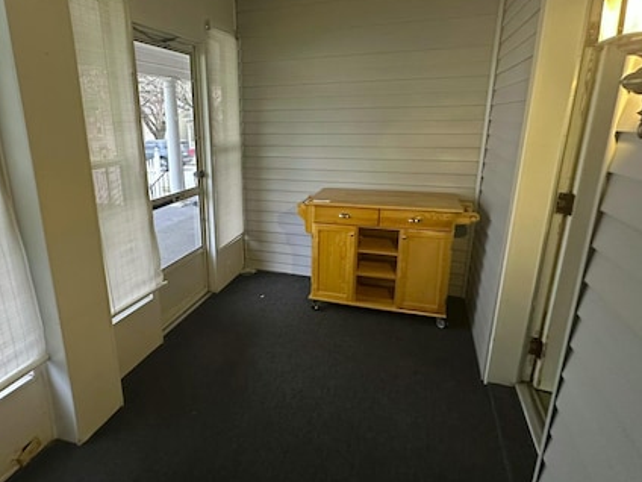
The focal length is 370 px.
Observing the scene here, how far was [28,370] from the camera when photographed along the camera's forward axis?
4.75 feet

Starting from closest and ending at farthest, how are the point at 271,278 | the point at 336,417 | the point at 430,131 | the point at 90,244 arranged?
the point at 90,244
the point at 336,417
the point at 430,131
the point at 271,278

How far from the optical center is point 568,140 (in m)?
1.91

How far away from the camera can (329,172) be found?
10.6ft

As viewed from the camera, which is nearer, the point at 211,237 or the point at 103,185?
the point at 103,185

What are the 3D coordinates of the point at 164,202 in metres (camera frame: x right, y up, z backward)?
(-1.11, 0.27, -2.48)

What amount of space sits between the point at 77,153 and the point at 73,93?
0.25 metres

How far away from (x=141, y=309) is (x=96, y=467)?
33.4 inches

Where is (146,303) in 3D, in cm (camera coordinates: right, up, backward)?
(-111, -39, -223)

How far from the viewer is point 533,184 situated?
1974 millimetres

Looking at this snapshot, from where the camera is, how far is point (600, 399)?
103cm

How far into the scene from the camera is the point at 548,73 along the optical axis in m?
1.83

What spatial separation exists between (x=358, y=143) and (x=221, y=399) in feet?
7.07

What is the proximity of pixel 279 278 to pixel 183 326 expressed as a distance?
109cm

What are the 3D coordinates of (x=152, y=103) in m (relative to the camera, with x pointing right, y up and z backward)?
(-1.12, 0.90, -2.27)

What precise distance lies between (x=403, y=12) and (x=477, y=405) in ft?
8.57

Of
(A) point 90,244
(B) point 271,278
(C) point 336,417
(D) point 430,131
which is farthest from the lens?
(B) point 271,278

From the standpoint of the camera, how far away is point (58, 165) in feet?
4.46

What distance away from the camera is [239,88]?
10.4 ft

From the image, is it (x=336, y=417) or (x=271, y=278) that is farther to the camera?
(x=271, y=278)

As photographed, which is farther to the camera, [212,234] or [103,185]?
[212,234]

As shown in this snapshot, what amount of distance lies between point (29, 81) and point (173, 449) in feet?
5.50

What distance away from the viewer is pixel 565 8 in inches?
68.1
